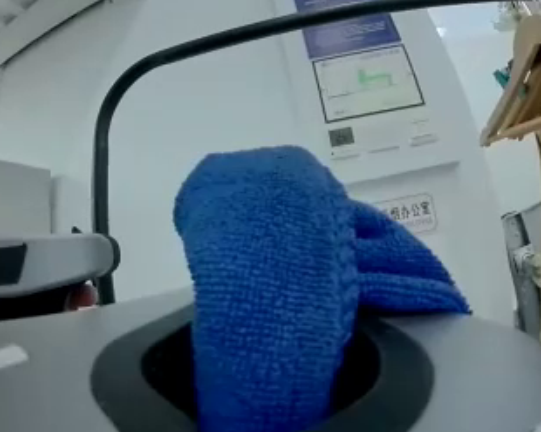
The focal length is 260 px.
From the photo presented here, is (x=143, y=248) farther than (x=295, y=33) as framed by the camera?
Yes

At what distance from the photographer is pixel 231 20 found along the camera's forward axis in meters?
0.773

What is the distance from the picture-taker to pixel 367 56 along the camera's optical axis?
2.153 feet

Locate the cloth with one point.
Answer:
(253,279)

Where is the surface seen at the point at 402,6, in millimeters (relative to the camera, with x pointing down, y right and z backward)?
(-285, 191, -270)

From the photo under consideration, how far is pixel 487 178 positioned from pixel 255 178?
2.733ft

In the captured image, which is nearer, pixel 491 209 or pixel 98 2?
pixel 491 209

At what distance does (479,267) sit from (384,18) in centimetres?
81.5

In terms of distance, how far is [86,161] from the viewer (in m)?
0.921

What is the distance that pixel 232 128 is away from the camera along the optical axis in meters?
0.785

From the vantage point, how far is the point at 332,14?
0.285 m

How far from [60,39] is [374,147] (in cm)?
164.2

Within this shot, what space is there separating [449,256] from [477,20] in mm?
1225

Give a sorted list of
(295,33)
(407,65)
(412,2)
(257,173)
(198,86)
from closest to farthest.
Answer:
(257,173) < (412,2) < (407,65) < (295,33) < (198,86)

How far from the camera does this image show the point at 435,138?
63.5cm

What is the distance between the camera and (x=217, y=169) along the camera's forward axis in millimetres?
78

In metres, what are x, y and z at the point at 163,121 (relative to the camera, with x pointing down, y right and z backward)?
(-0.318, -0.379, -0.839)

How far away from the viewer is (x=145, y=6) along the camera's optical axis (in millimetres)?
858
